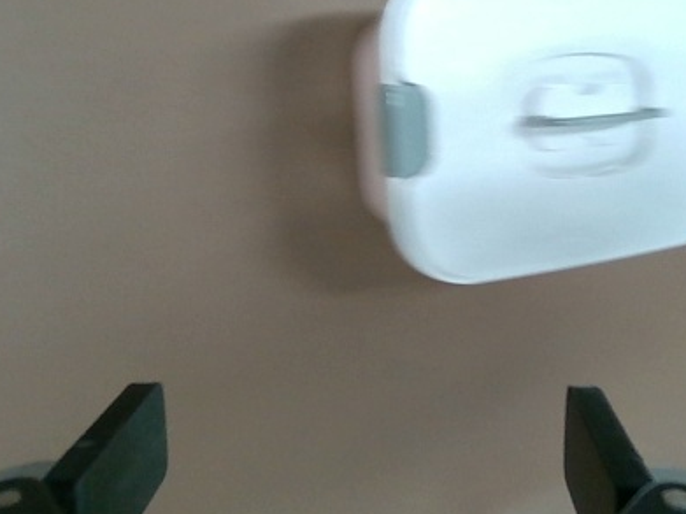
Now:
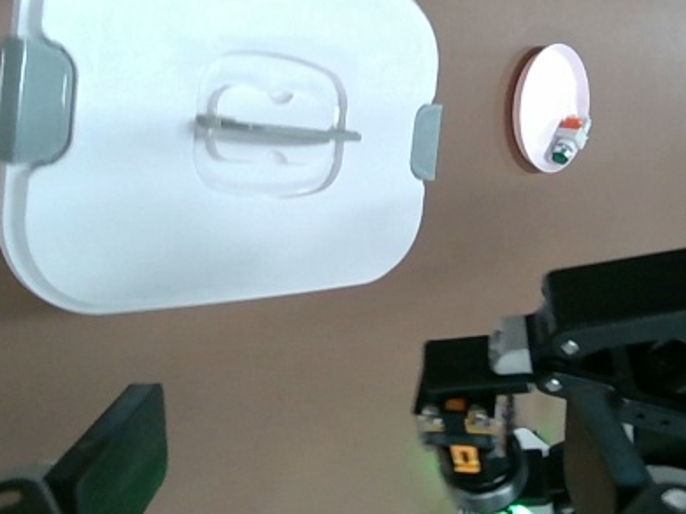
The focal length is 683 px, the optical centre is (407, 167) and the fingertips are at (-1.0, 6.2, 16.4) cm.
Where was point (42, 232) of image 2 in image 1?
[426, 227]
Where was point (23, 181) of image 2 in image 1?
[408, 191]
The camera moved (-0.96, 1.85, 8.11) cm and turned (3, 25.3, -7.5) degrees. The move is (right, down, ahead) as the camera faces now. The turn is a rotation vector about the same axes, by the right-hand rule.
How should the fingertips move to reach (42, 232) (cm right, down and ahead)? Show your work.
Same point in image 1: (426, 227)
Lens distortion: small
Corrected for the turn = (426, 227) rotated by (-3, -25.3, 7.5) degrees = (95, 252)
Disparity in x = 95 - 42 = 53 px
Pixels from centre = 95 - 407 = -312 px
Depth = (focal length * move right - pixels from centre * move ahead) / disparity = (683 * (-0.96) - (-312) * 8.11) / 53 = (-655.68 - (-2530.32)) / 53 = 1874.64 / 53 = 35.4 cm
Right of the camera = (x - centre x) * depth / focal length = (42 - 407) * 35.4 / 683 = -18.9 cm
Down from the camera = (y - centre y) * depth / focal length = (232 - 167) * 35.4 / 683 = 3.4 cm
Offset = (right, down, depth) - fingertips = (-18.9, 3.4, 35.4) - (-1.0, 6.2, 16.4) = (-17.9, -2.8, 19.0) cm
Between the fingers? no
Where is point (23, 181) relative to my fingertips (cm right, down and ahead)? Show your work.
Same point in image 1: (408, 191)
Lens distortion: small
Corrected for the turn = (408, 191) rotated by (-3, -25.3, 7.5) degrees = (79, 210)
Disparity in x = 79 - 23 = 56 px
Pixels from centre = 79 - 407 = -328 px
Depth = (focal length * move right - pixels from centre * move ahead) / disparity = (683 * (-0.96) - (-328) * 8.11) / 56 = (-655.68 - (-2660.08)) / 56 = 2004.4 / 56 = 35.8 cm
Right of the camera ~ -20.4 cm
Down from the camera ~ 0.8 cm
Offset = (right, down, depth) - fingertips = (-20.4, 0.8, 35.8) - (-1.0, 6.2, 16.4) = (-19.4, -5.4, 19.4) cm
Between the fingers? no
